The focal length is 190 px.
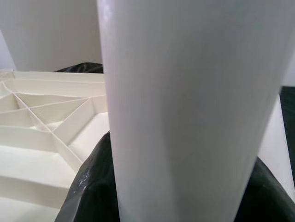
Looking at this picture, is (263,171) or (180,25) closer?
(180,25)

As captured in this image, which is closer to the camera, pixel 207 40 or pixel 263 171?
pixel 207 40

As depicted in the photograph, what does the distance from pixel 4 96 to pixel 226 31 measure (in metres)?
0.319

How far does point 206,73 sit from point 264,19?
0.018 meters

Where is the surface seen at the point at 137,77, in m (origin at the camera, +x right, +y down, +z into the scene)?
(-0.003, -0.008, 0.049)

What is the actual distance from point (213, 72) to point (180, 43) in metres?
0.010

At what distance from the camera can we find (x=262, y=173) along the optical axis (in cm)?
6.2

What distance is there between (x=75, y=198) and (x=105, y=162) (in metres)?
0.014

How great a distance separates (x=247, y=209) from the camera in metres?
0.062

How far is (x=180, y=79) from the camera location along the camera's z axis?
0.045 m

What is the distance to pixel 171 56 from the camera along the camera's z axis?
0.143ft

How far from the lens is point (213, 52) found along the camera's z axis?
0.043 metres

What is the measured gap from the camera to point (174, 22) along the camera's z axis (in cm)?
4.1

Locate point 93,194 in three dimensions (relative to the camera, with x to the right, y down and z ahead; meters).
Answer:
(-0.016, 0.026, 0.055)

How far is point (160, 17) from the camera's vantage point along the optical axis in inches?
1.64

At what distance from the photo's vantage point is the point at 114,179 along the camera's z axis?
0.197 feet

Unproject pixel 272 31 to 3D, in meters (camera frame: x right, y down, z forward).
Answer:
(0.031, -0.018, 0.046)

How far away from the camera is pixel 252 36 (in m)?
0.043

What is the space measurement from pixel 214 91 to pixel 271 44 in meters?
0.021
